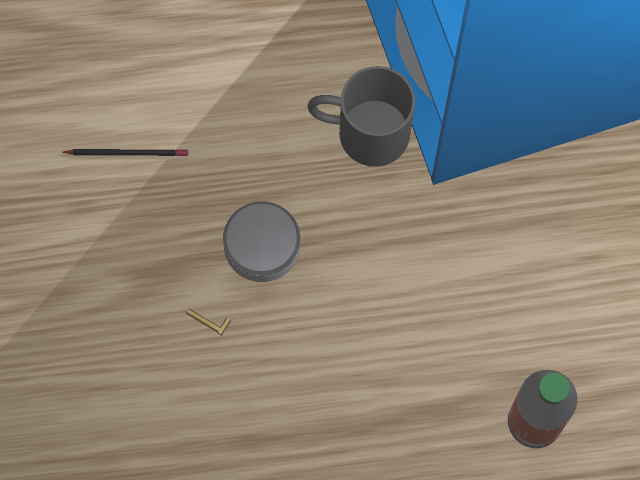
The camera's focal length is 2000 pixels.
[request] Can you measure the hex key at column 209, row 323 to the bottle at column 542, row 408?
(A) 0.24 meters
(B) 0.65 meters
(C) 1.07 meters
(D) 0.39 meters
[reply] (D)
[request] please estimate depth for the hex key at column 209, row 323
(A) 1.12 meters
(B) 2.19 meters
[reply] (B)
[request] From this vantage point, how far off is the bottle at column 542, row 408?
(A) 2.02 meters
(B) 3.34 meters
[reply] (A)
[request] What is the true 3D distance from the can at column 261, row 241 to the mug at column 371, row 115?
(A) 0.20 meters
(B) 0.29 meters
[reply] (A)
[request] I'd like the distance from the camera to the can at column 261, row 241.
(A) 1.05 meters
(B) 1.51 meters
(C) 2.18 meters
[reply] (C)
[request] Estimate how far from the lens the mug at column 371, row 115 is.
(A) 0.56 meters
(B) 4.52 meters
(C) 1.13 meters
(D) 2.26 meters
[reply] (D)
